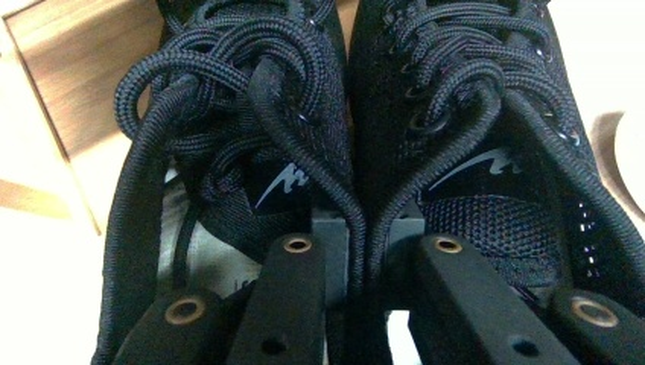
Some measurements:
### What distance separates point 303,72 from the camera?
Depth: 9.4 cm.

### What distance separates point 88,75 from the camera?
Depth: 21.9 cm.

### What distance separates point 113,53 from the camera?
Depth: 22.3 cm.

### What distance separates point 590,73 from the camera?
Depth: 21.1 cm.

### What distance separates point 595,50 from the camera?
Depth: 21.6 cm.

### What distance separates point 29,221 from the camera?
Depth: 19.9 cm.

